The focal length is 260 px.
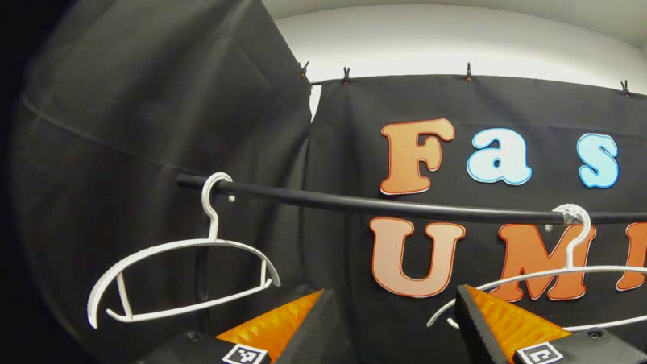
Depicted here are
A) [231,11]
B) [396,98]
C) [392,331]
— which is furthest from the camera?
[396,98]

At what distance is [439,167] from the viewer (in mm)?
850

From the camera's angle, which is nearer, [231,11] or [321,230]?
[231,11]

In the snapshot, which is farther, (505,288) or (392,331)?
(392,331)

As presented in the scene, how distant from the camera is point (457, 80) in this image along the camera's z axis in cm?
97.6

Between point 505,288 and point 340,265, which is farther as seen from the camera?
point 340,265

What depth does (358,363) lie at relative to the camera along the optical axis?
0.811 meters

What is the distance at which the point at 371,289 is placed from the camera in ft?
2.757

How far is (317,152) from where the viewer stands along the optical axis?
3.645 ft

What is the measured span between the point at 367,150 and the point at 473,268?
0.649m

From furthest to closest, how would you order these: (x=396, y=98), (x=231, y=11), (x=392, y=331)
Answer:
(x=396, y=98), (x=392, y=331), (x=231, y=11)

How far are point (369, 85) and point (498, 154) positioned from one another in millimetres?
745

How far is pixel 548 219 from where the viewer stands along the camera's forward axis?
20.8 centimetres

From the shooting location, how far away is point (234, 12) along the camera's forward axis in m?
0.601

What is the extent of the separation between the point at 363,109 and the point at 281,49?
493 millimetres

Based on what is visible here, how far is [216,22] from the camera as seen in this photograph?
0.550m

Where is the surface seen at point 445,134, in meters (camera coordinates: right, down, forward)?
(0.461, -0.213, 0.894)

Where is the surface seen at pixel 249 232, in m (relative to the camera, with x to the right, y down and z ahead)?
(-0.235, 0.172, 0.763)

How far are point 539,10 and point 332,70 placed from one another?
2305 mm

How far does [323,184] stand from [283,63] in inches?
23.67

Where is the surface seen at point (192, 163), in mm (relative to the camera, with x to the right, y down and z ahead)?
(-326, -47, 570)

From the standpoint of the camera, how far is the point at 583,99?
23.62 inches

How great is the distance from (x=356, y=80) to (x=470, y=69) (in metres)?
0.591
